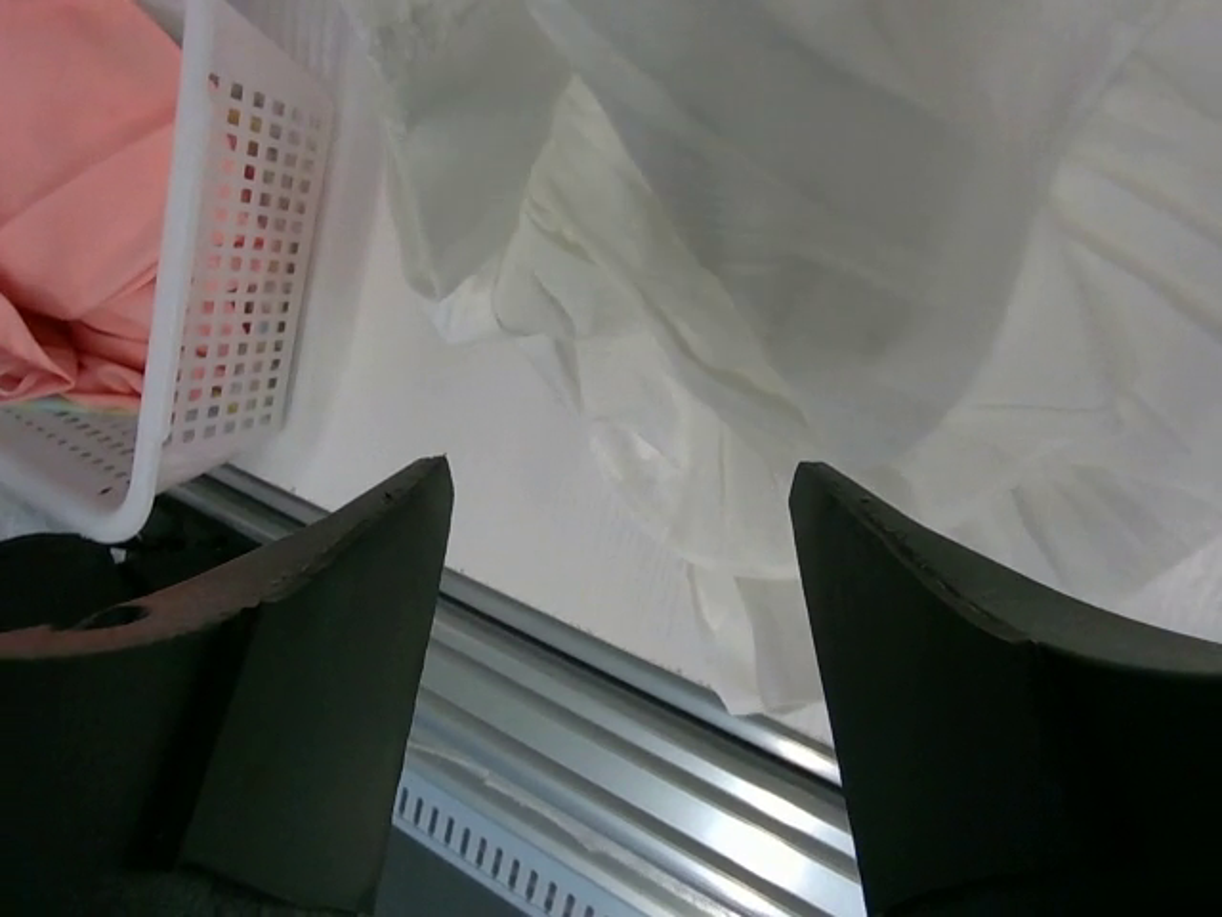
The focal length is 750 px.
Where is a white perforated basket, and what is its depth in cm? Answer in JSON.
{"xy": [249, 230], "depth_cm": 33.3}
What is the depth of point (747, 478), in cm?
30.3
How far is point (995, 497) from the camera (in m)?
0.26
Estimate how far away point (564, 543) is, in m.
0.35
